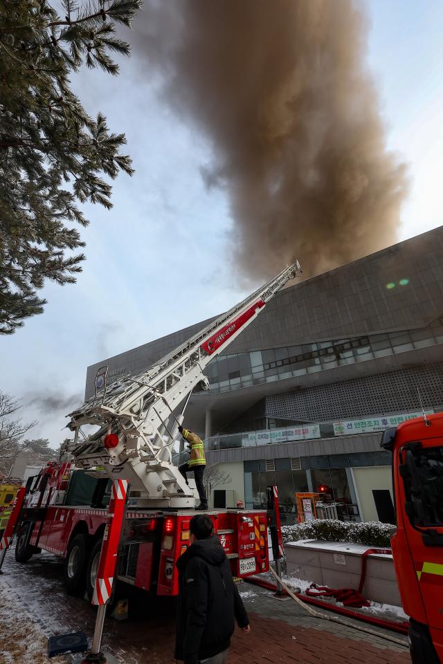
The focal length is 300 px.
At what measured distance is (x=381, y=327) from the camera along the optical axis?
922 inches

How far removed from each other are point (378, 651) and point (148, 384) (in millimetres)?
5296

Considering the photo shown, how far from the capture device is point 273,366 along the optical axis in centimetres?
2689

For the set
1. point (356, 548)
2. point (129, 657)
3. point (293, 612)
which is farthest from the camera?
point (356, 548)

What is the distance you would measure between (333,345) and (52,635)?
2402cm

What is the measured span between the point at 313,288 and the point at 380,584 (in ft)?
80.9

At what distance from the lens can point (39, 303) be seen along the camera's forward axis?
7.91 meters

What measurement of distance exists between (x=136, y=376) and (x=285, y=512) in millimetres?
15969

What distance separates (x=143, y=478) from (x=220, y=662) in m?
3.81

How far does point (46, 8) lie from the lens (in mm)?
4195

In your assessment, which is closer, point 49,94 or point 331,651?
point 331,651

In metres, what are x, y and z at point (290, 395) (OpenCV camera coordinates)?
(6.01, 5.52, 26.27)

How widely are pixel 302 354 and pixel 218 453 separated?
10737 mm

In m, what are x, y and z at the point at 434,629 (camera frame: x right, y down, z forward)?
(1.82, 2.54, 2.57)

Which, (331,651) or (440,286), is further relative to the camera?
(440,286)

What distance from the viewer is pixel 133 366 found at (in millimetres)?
37781

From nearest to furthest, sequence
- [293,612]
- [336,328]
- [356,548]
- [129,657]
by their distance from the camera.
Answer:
1. [129,657]
2. [293,612]
3. [356,548]
4. [336,328]

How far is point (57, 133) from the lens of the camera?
209 inches

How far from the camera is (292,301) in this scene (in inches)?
1126

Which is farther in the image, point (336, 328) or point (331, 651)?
point (336, 328)

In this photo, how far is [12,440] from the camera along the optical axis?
23.6 meters

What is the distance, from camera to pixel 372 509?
1620 cm

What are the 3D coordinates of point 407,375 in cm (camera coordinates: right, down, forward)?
(1366, 323, 2214)
